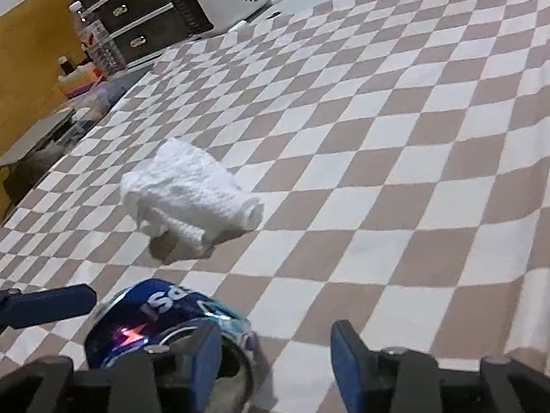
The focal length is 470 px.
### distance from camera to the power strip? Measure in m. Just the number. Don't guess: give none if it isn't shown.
none

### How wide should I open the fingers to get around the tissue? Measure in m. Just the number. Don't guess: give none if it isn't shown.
0.092

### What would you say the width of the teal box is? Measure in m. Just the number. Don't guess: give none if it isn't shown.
none

